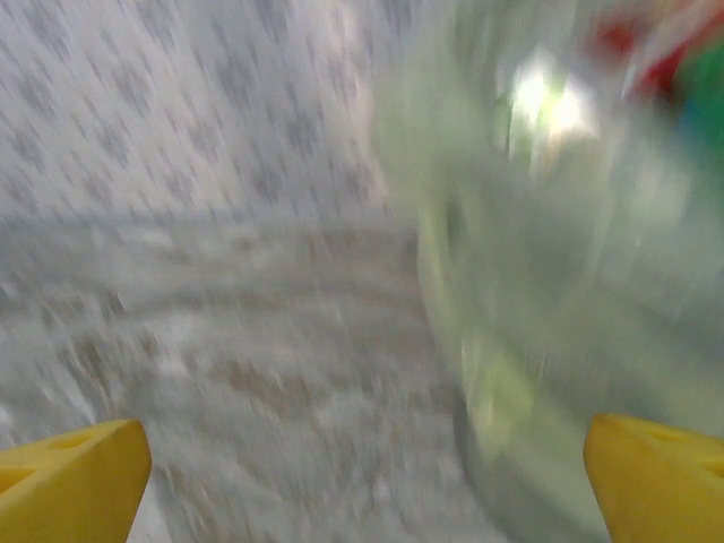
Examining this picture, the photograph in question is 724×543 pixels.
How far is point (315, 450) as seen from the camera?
13.70 inches

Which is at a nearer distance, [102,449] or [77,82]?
[102,449]

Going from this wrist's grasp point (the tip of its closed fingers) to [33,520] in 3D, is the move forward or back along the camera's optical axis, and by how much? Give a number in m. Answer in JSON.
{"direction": "back", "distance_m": 0.030}

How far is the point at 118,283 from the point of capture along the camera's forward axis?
0.503 m

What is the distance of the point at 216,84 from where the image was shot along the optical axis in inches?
17.94

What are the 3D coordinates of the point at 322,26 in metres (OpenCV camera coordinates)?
(-0.038, -0.227, 0.406)

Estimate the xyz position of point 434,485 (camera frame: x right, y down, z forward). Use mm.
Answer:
(52, 156, 320)

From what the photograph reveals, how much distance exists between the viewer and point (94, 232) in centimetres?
57.4

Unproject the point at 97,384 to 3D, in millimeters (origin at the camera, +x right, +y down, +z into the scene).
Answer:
(-250, 105, 412)

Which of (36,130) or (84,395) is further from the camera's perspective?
(36,130)

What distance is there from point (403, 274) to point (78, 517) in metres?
0.405

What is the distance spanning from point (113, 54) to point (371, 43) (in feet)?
0.860

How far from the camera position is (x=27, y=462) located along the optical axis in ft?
0.235

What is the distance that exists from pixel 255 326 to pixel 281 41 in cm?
27.7

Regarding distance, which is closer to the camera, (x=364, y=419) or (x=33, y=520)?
(x=33, y=520)

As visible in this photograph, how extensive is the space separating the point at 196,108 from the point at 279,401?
0.325m

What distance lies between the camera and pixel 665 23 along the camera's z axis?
21.8 centimetres

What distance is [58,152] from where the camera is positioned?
0.536 metres

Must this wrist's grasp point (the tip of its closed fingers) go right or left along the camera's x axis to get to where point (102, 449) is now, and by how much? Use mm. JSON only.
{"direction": "left", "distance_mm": 48}

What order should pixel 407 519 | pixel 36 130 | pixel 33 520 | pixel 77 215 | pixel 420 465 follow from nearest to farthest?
pixel 33 520 → pixel 407 519 → pixel 420 465 → pixel 36 130 → pixel 77 215

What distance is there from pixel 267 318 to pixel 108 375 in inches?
6.23

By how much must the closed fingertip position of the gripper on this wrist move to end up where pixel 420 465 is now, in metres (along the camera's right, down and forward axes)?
(0.042, 0.110, 0.238)

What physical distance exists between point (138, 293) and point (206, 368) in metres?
0.144

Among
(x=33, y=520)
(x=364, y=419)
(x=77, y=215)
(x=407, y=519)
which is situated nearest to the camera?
(x=33, y=520)

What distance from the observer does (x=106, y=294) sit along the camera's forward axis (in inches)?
19.36

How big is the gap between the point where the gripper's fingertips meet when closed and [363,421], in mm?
280

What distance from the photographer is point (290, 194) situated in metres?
0.552
